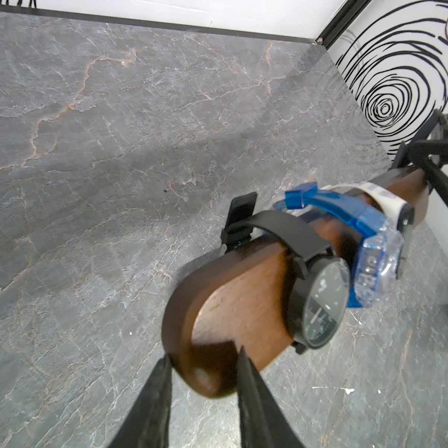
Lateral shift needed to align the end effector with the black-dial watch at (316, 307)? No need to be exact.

right: 2 in

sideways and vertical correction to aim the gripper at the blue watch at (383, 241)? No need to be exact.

right: 3 in / up: 1 in

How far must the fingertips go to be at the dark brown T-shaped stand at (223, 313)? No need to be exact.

about 1 in

